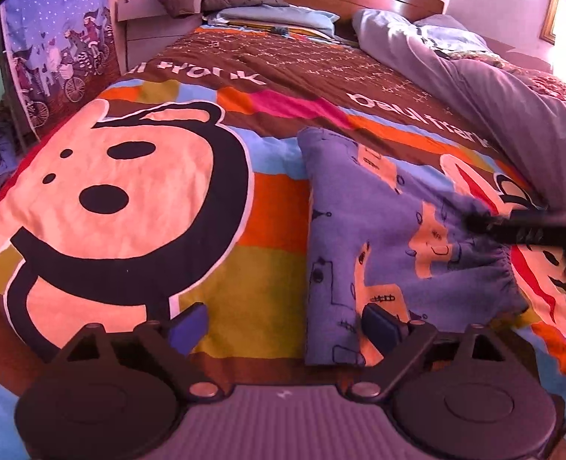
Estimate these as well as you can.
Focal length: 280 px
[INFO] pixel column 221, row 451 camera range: 0.038 m.
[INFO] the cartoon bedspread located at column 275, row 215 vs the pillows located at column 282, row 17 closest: The cartoon bedspread.
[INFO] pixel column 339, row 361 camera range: 0.121 m.
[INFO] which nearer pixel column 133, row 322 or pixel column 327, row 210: Pixel column 133, row 322.
